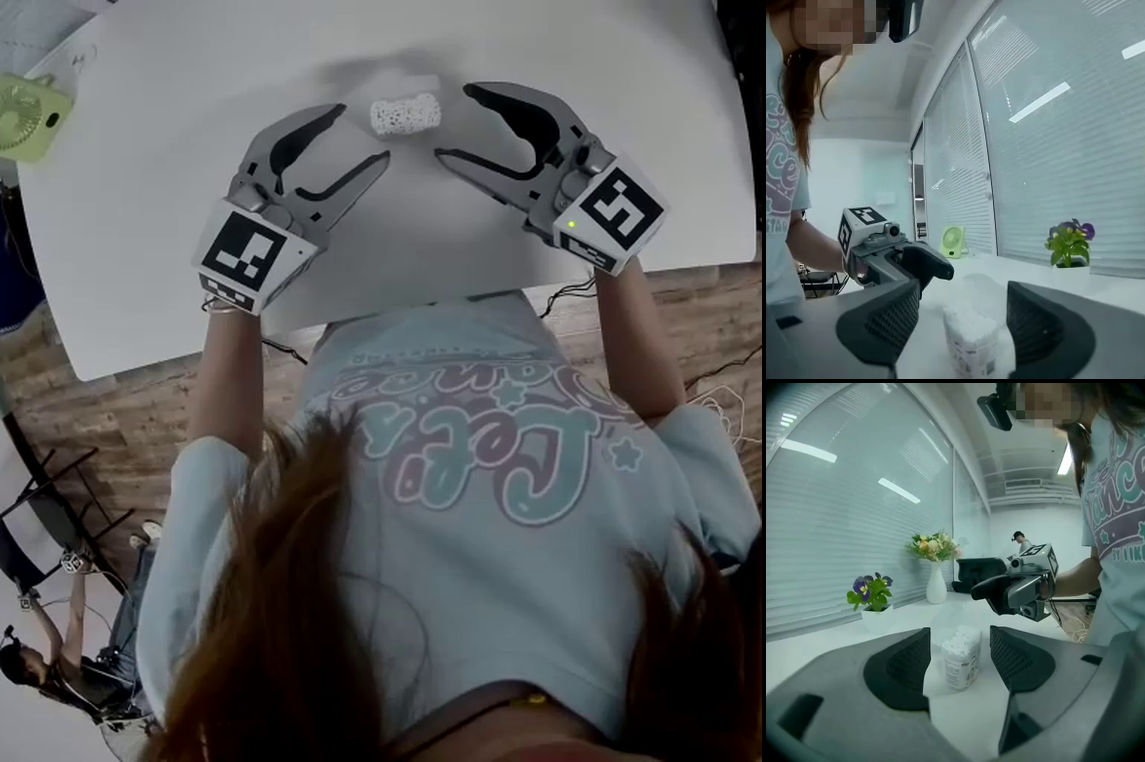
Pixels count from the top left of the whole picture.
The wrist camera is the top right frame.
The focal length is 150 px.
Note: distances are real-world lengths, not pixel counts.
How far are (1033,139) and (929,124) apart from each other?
4.803ft

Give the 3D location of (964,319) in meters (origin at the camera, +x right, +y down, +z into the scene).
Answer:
(0.008, 0.130, 0.113)

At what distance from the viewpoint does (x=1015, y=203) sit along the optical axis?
21.34 inches

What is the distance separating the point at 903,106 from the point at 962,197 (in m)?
2.715

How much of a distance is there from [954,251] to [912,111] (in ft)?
8.822

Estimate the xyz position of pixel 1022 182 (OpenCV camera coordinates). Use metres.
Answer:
(0.248, -0.030, 0.519)

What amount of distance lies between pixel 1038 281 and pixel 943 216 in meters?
0.965

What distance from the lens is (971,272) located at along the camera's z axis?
0.428 m

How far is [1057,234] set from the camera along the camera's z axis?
259mm

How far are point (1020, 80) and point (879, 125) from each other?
2.648 metres

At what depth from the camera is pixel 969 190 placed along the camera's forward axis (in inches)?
32.90

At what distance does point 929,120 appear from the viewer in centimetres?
169.2

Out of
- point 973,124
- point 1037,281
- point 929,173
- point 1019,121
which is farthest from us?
point 929,173

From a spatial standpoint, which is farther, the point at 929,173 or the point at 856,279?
the point at 929,173

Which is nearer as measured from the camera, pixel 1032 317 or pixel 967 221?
pixel 1032 317

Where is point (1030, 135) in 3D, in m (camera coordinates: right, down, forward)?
(0.266, -0.199, 0.490)

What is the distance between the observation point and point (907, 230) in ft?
7.722

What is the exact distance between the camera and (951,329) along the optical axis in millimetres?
107

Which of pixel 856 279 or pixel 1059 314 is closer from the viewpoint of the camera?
pixel 1059 314

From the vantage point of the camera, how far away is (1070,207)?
0.353 meters

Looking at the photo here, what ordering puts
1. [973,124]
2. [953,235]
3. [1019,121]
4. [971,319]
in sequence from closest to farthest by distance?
[971,319]
[1019,121]
[953,235]
[973,124]

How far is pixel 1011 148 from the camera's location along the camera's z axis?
57.4 cm

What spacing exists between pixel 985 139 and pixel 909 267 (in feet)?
2.161
